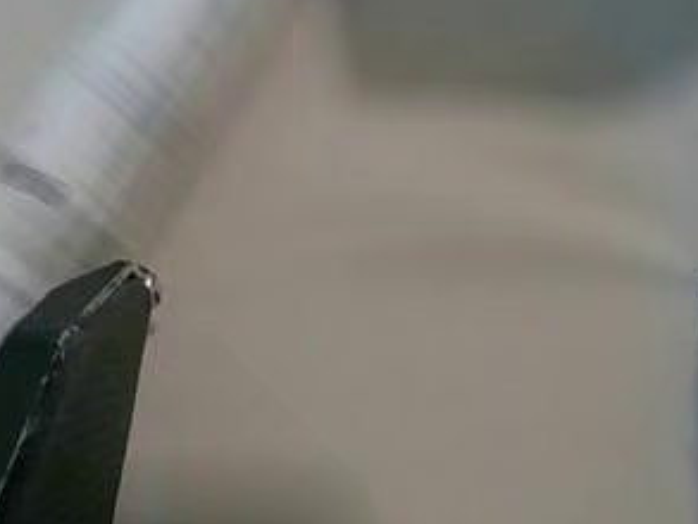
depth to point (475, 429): 113 millimetres
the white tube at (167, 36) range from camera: 134 millimetres
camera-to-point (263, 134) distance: 130 millimetres
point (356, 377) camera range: 118 millimetres
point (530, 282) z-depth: 117 millimetres
